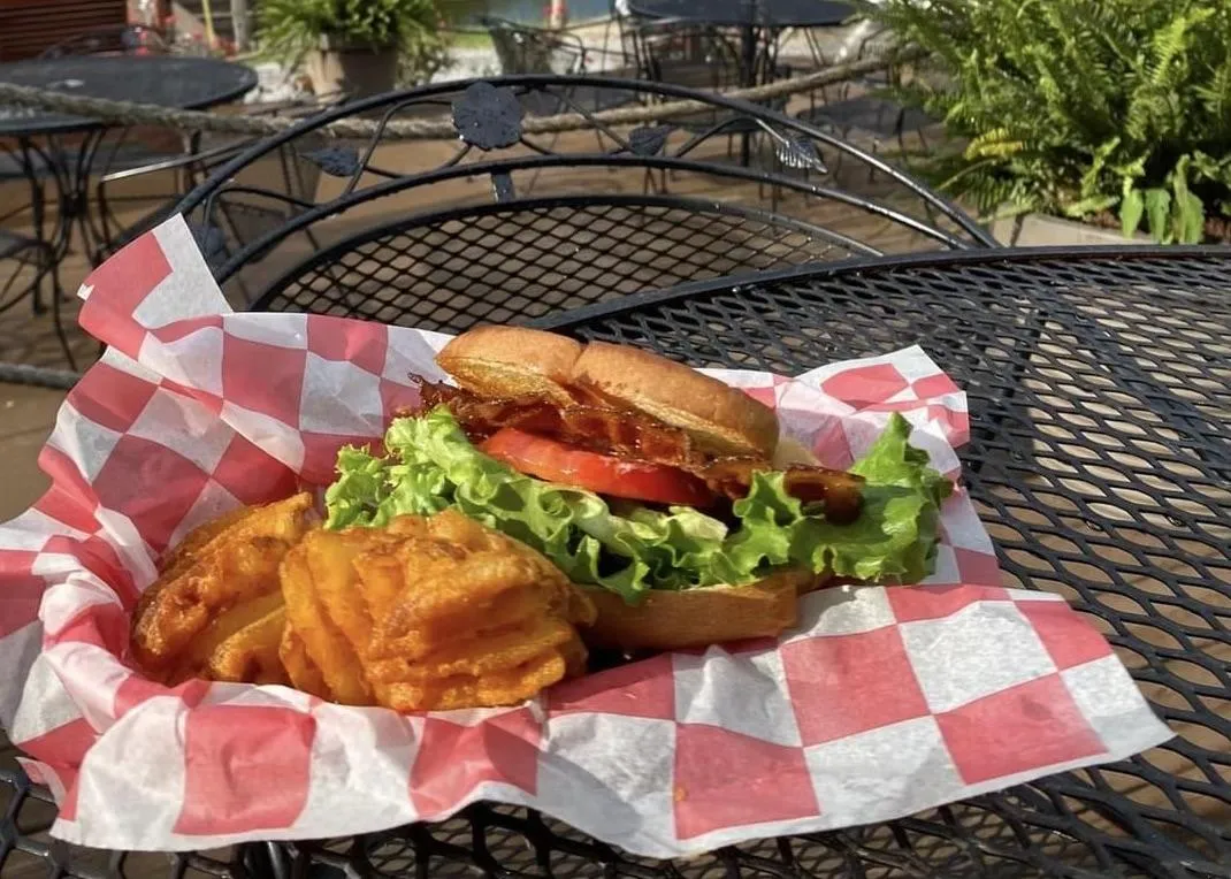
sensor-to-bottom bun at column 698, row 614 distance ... 19.5 inches
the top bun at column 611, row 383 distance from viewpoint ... 21.0 inches
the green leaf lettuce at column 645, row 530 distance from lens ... 20.0 inches
